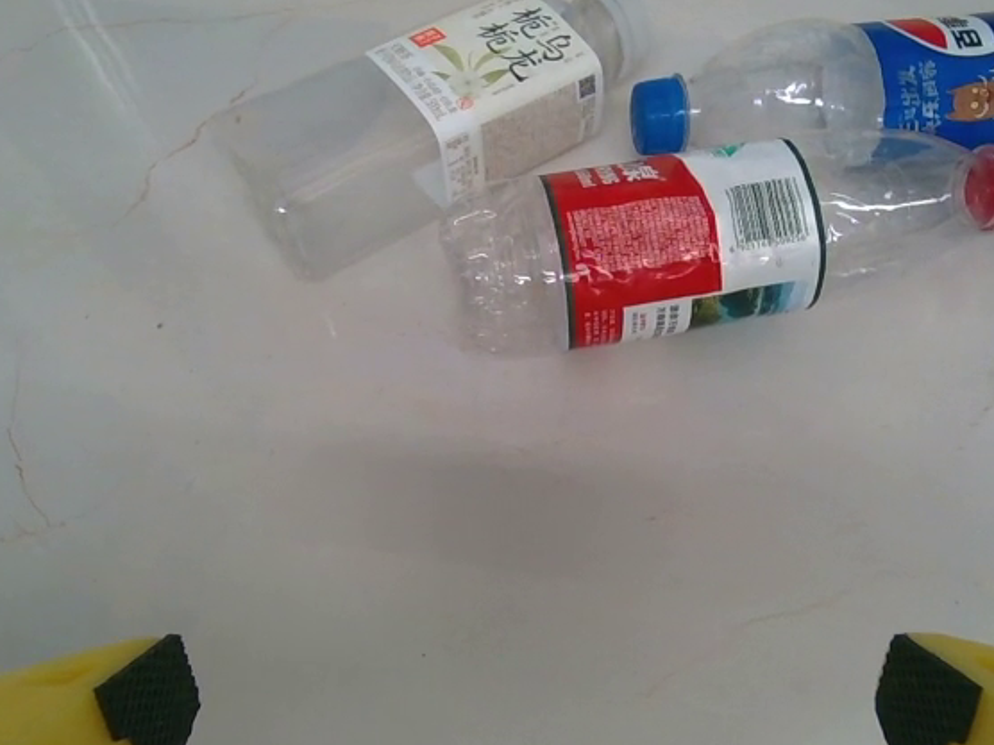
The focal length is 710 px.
> Were the blue-capped bottle at x=973, y=81 and the white-labelled bottle at x=664, y=245 swapped, would the camera then see the blue-capped bottle at x=973, y=81 to the right or left of the white-labelled bottle at x=664, y=245?
left
> Which of the blue-capped bottle at x=973, y=81 or the white-labelled bottle at x=664, y=245 sits with a smaller gap to the image's lower border?
the white-labelled bottle
> With the camera turned upside down around its lens axis, which side of the white-labelled bottle at x=664, y=245 would the blue-capped bottle at x=973, y=81 be on, right or left?
left
> If pixels are streamed from the bottom row upward, does the blue-capped bottle at x=973, y=81 arrive after the white-labelled bottle at x=664, y=245?
yes
